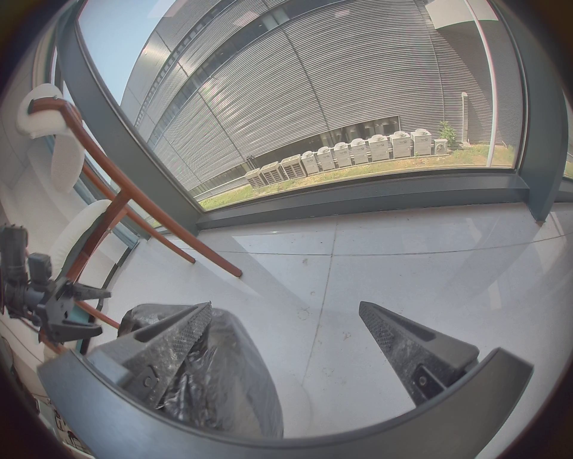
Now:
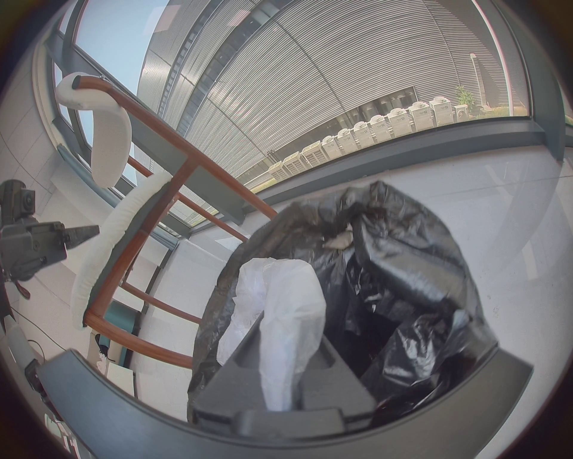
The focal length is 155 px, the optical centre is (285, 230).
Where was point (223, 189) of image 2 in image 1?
[179, 200]
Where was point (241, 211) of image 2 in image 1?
[195, 226]
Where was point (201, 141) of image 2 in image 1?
[162, 149]
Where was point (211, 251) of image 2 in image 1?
[163, 261]
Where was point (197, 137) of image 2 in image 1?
[159, 145]
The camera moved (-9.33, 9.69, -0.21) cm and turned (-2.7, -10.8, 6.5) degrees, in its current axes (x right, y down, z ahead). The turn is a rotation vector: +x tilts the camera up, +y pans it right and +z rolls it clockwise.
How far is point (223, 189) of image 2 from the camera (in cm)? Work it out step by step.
In image 1: (179, 200)
Lens distortion: too large to triangulate
Depth by eye ≈ 85.1 cm
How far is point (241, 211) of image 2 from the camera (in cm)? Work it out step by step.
In image 1: (195, 226)
Lens distortion: too large to triangulate
Depth by eye ≈ 92.2 cm
